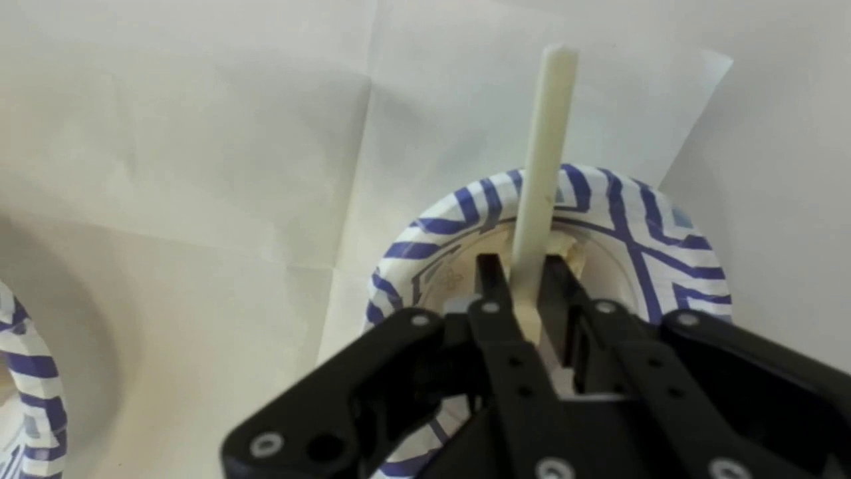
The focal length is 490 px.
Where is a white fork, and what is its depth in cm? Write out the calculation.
Position in the image: (539, 190)
Opposite edges: (521, 191), (555, 195)
Size in pixels = sqrt((555 - 521)^2 + (195 - 191)^2) = 34 px
Real size: about 1.1 cm
Depth = focal length * real size / size in pixels = 490 * 1.1 / 34 = 15.9 cm
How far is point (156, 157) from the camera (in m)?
0.184
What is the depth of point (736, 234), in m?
0.225
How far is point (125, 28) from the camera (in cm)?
17.4
